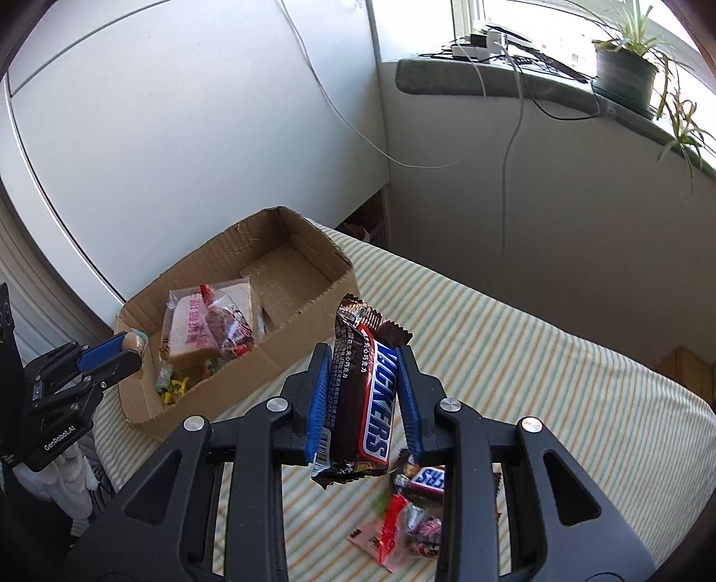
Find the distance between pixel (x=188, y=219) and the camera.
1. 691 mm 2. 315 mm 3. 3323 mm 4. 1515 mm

2

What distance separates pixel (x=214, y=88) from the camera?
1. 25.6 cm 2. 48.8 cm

1

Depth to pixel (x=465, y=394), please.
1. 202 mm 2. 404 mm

1

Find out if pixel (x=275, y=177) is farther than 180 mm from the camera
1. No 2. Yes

2

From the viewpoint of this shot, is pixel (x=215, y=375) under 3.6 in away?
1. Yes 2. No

2

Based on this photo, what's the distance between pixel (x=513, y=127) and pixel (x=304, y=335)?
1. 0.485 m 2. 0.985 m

1

